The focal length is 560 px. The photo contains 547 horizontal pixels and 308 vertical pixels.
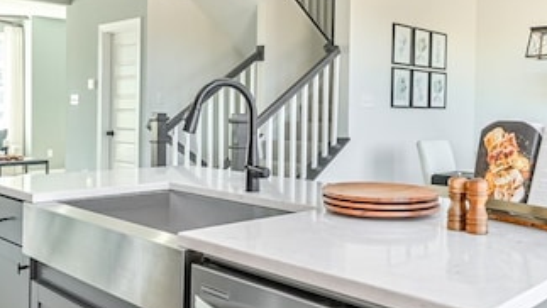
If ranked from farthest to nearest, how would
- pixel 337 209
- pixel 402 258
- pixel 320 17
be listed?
pixel 320 17, pixel 337 209, pixel 402 258

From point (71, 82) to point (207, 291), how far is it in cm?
650

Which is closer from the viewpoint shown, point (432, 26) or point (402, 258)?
point (402, 258)

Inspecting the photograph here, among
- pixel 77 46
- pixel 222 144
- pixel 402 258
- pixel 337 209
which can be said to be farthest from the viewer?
pixel 77 46

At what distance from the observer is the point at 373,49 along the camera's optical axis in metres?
4.78

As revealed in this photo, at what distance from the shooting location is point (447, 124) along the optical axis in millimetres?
5716

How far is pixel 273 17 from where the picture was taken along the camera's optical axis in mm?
5464

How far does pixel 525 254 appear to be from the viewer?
1016 mm

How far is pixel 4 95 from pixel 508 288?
1070cm

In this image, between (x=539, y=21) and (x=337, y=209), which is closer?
(x=337, y=209)

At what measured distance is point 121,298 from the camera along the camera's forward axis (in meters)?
1.51

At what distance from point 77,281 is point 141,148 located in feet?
14.3

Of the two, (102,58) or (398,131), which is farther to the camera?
(102,58)

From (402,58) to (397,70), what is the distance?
0.13 m

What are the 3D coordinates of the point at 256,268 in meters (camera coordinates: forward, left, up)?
(1.07, 0.03, -0.22)

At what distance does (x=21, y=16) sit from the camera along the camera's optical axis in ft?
31.8

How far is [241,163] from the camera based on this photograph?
2.42m

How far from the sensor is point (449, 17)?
563cm

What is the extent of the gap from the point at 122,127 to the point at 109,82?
56 cm

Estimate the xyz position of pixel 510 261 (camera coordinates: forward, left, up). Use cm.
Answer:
(97, -43, -19)

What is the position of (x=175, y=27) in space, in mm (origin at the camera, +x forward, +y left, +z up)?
(5976, 1001, 1319)

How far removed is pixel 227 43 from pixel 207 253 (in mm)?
5361

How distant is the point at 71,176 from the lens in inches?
92.4
